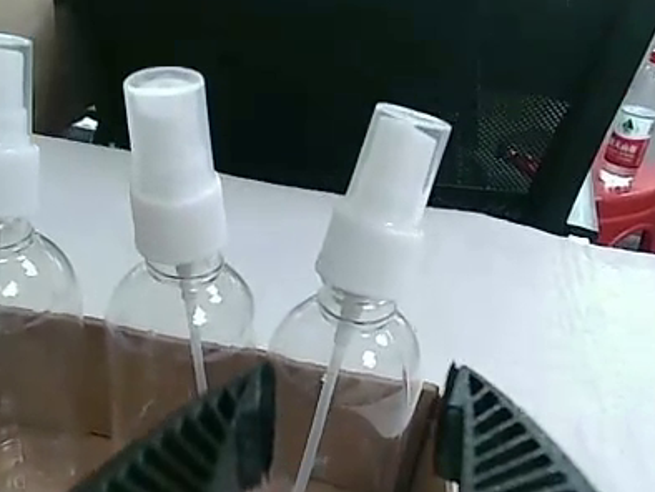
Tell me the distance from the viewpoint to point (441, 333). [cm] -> 38.5 centimetres
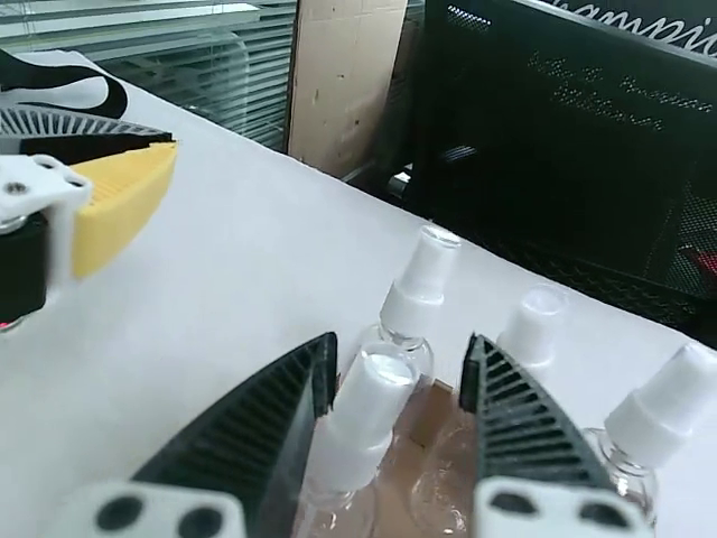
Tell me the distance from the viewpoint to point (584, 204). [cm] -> 56.2 centimetres
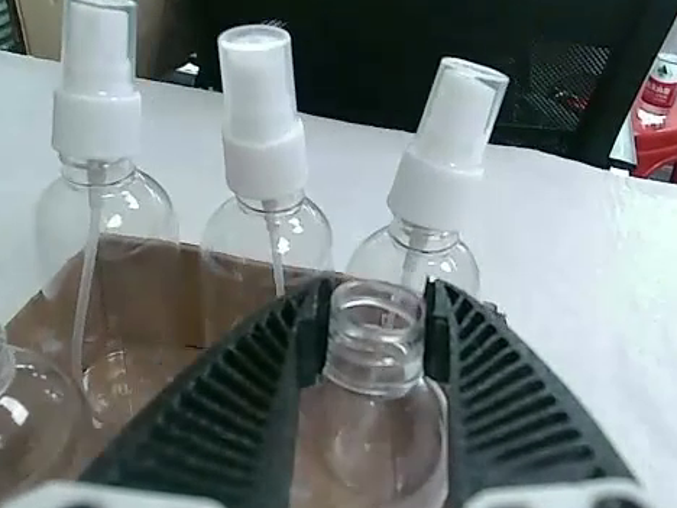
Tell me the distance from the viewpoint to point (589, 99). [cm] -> 52.2 centimetres
